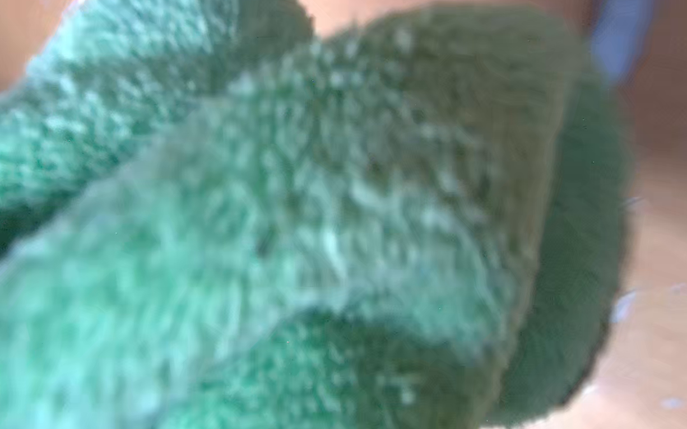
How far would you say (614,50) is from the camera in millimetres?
144

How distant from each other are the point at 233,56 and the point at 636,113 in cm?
15.0

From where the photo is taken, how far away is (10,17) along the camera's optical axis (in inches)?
11.25

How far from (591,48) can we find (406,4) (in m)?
0.071

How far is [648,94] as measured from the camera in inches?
5.62

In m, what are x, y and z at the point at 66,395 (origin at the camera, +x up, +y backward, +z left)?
(-0.023, -0.047, 0.038)

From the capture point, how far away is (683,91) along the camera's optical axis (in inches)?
5.48

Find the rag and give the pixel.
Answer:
(251, 223)

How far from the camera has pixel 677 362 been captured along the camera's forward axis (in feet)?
0.513

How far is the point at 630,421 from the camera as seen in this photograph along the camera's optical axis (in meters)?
0.167

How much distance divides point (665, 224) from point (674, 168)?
0.062ft

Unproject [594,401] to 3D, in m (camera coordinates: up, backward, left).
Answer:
(-0.072, -0.170, -0.102)

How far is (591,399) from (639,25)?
0.135 meters

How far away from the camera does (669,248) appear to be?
0.150m

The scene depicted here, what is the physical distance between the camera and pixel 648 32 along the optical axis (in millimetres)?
139
